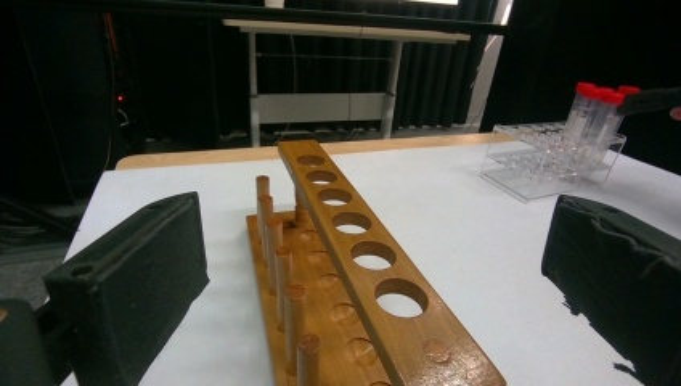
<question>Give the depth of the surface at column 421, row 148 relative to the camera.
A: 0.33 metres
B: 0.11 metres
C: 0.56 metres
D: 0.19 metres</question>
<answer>C</answer>
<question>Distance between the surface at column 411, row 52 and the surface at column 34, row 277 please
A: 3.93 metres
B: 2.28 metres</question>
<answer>B</answer>
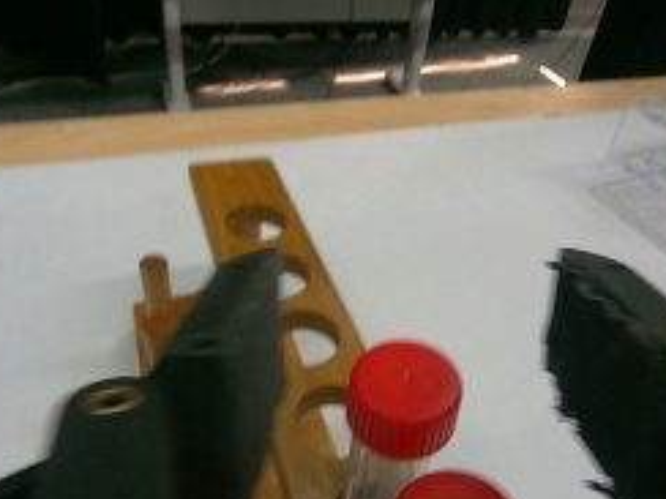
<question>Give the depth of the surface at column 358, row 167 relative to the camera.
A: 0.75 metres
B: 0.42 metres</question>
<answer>B</answer>
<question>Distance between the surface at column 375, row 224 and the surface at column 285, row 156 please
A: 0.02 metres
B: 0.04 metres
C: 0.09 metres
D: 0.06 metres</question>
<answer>C</answer>
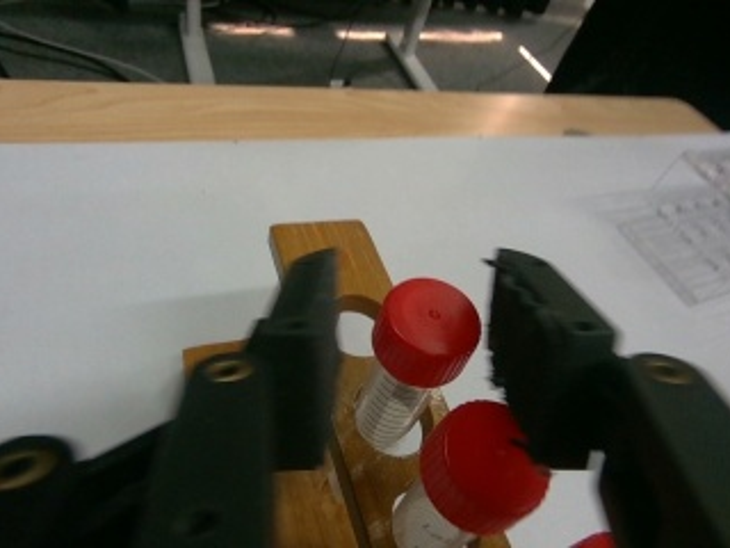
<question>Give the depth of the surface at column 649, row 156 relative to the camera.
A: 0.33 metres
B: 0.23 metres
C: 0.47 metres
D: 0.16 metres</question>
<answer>C</answer>
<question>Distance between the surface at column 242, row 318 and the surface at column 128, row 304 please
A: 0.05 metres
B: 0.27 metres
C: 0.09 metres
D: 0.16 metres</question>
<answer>A</answer>
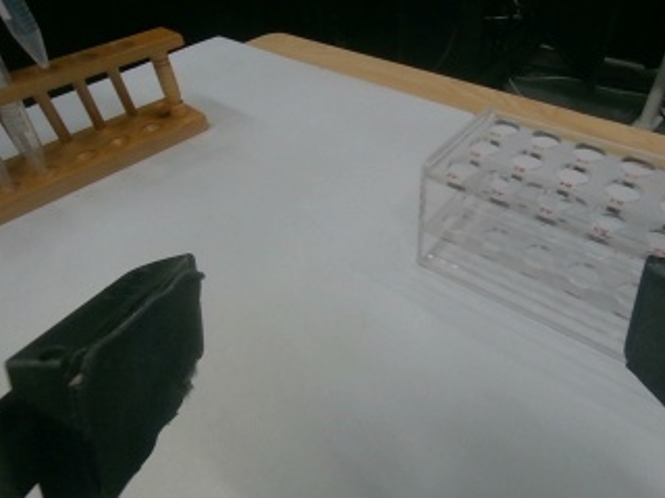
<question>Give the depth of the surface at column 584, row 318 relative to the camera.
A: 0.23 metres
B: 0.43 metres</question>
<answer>A</answer>
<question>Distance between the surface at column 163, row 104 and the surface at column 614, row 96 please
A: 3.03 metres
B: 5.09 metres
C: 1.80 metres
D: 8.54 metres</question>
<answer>C</answer>
